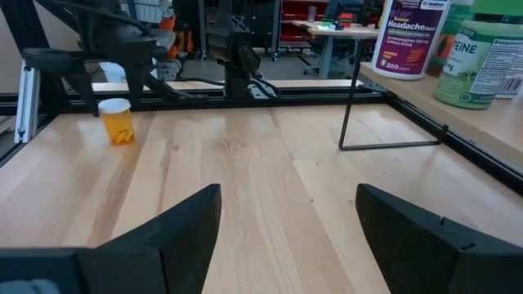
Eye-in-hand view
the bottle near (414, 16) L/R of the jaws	right
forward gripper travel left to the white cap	31 cm
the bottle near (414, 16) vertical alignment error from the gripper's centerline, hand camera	9 cm up
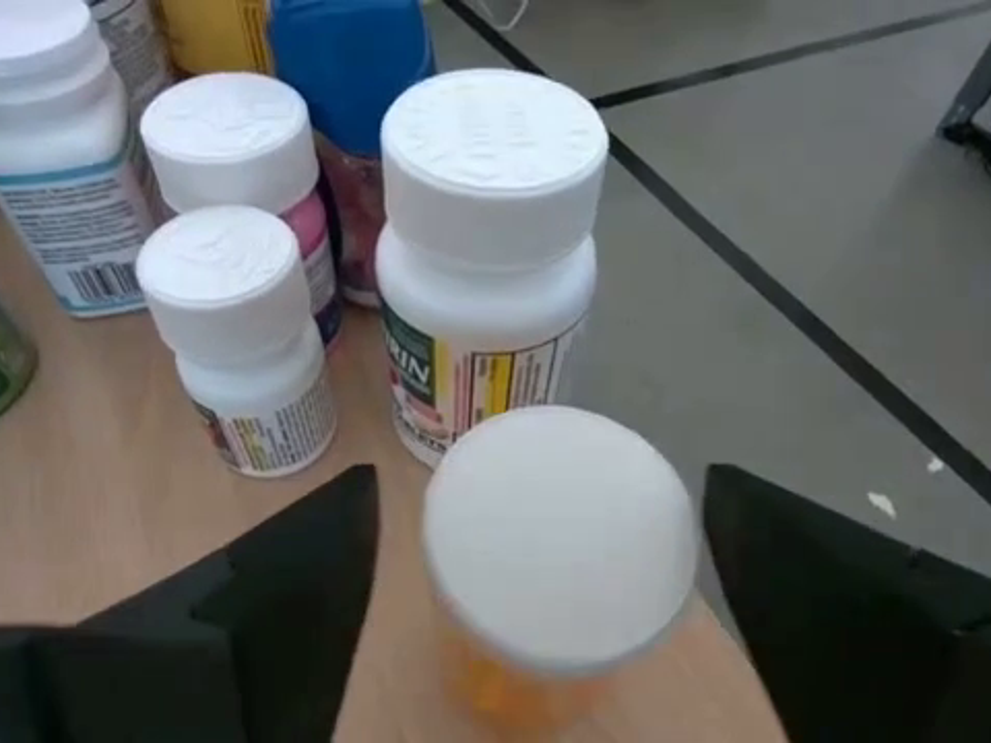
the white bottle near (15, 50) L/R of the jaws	left
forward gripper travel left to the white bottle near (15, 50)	8 cm
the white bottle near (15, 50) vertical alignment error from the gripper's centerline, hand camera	7 cm up
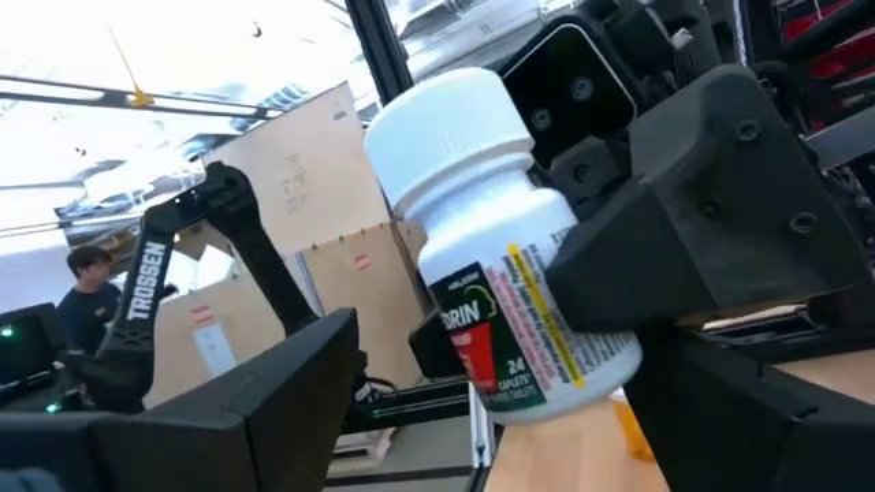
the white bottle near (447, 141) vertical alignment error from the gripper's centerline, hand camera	4 cm up
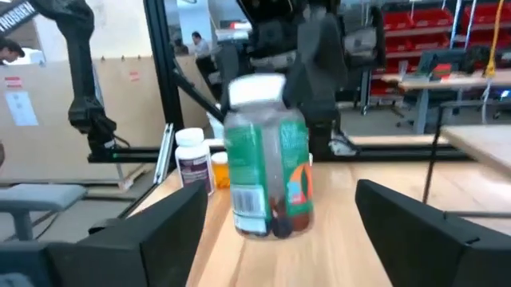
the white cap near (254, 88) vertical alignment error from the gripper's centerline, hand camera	3 cm up
